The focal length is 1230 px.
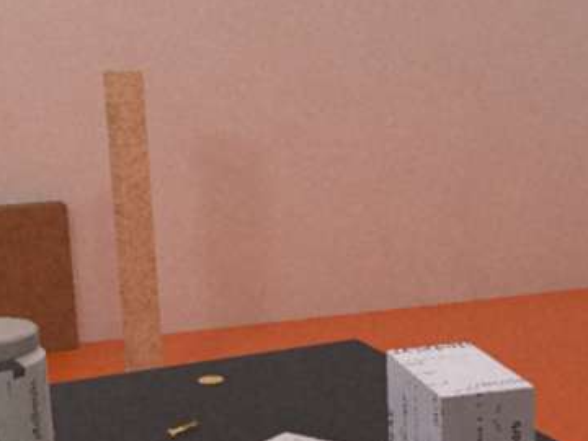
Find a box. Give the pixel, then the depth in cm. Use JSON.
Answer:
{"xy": [461, 422], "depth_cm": 81.4}

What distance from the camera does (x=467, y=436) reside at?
81.7cm

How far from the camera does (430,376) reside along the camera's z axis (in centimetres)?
85.6

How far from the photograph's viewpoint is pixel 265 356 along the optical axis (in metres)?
1.211

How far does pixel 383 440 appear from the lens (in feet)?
3.125

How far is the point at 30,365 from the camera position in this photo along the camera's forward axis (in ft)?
2.676
